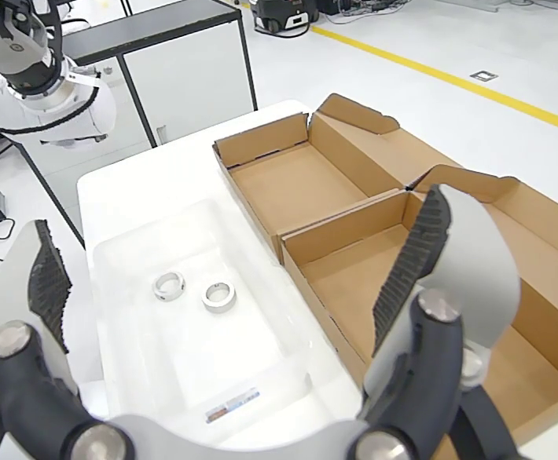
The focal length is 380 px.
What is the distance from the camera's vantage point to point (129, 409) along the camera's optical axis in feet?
1.505

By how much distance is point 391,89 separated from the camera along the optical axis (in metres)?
2.533

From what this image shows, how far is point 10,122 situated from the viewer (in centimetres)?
41.1

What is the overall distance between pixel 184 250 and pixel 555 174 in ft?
6.062

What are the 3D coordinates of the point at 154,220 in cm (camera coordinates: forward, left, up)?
(69.8, 24.3, 1.8)

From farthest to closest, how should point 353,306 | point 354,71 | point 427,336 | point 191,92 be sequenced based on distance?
point 354,71 > point 191,92 > point 353,306 > point 427,336

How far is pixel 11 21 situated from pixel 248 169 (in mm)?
519

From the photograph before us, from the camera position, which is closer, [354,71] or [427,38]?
[354,71]

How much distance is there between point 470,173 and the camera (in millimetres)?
638

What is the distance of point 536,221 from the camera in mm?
644

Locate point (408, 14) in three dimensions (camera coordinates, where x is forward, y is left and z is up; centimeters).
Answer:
(351.7, -122.8, 207.3)

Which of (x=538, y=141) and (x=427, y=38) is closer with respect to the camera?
(x=538, y=141)

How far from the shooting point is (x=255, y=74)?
118.54 inches

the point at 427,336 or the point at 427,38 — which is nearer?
the point at 427,336

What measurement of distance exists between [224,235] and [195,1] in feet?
3.091

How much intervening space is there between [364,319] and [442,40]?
3187 millimetres

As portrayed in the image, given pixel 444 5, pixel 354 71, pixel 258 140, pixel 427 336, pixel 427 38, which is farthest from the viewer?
pixel 444 5

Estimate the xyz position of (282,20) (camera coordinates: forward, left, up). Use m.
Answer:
(3.489, -0.009, 2.027)

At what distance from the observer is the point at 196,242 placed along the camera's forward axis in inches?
25.57

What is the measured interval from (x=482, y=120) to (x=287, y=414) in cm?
220.5

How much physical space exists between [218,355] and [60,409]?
45.9 centimetres

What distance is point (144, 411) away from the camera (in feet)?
1.496

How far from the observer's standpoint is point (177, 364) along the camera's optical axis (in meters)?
0.496
